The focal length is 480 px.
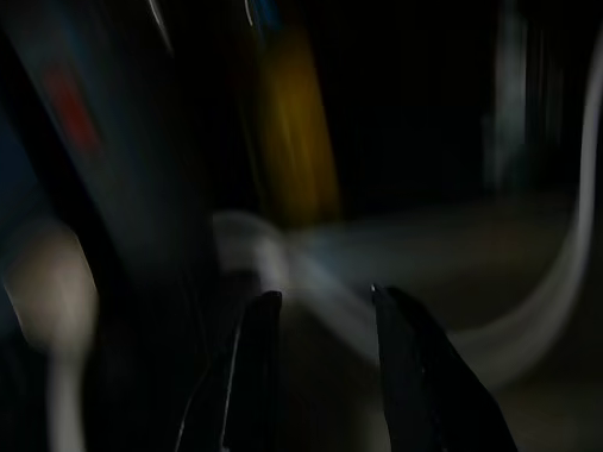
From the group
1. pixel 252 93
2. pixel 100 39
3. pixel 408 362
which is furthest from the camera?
pixel 252 93

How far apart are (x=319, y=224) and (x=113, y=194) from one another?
190 mm

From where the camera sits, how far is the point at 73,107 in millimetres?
385

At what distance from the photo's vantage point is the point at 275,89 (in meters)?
0.430

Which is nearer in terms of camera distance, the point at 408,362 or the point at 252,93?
the point at 408,362

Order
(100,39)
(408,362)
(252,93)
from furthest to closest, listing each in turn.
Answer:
(252,93)
(100,39)
(408,362)

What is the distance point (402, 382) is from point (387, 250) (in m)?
0.347

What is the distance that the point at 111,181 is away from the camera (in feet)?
1.336

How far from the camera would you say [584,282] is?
1.277ft

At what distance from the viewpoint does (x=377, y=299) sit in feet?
0.339

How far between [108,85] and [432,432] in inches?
15.27

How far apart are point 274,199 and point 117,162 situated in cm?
15.0

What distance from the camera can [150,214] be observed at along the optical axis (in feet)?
1.387

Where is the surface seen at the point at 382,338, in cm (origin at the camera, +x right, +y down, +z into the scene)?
(1.7, 2.4, 10.1)

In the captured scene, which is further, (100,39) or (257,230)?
(257,230)

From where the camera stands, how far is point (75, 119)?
38.9 centimetres

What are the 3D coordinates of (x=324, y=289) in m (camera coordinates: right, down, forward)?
(0.020, 0.056, 0.424)

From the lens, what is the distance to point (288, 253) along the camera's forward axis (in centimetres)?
44.8

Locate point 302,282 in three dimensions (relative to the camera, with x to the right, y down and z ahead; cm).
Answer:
(0.1, 5.1, 42.9)

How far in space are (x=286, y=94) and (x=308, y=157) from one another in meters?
0.060

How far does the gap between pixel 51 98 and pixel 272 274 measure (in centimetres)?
23.7

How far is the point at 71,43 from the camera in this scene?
14.51 inches

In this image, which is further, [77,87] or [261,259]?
[261,259]
